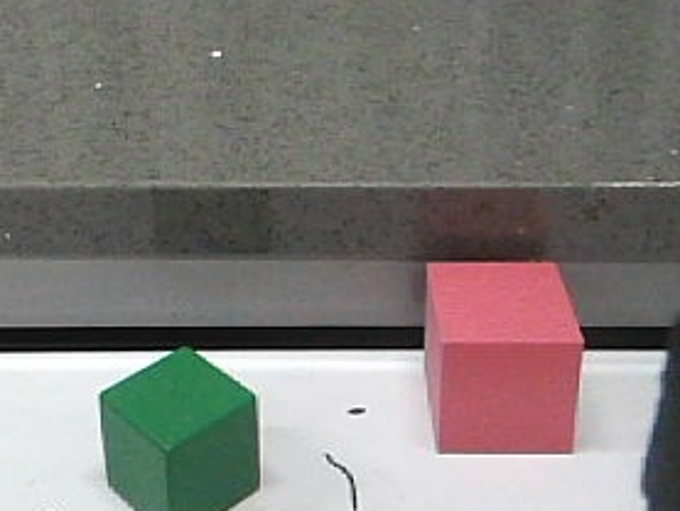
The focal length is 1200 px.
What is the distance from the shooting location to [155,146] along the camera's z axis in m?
0.589

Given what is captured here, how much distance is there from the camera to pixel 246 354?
0.607m

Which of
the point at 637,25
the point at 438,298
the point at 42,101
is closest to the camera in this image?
the point at 438,298

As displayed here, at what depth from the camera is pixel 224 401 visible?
19.75 inches

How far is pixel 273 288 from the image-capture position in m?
0.595

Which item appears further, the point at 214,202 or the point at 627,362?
the point at 627,362

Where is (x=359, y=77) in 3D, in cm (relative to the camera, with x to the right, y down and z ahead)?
(1.1, -9.8, 66.0)

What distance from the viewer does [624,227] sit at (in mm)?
574

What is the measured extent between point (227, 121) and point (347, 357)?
5.22 inches

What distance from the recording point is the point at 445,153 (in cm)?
58.7

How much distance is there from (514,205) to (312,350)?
0.126m

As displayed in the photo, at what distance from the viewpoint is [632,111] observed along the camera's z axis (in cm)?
62.7

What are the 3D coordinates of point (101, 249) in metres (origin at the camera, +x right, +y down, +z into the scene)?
(-0.115, -0.003, 0.580)

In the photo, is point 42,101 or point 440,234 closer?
point 440,234

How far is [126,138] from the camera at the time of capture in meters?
0.597

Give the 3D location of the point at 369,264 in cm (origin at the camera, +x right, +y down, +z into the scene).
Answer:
(1.4, 0.4, 58.7)

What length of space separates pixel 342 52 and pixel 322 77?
37 mm

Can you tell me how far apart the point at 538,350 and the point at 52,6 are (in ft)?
1.324

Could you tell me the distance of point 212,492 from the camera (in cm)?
50.8

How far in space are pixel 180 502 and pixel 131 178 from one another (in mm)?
153

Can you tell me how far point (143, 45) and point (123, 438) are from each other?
0.919 feet

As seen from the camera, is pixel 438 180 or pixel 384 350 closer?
pixel 438 180

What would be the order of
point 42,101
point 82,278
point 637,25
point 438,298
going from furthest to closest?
point 637,25, point 42,101, point 82,278, point 438,298
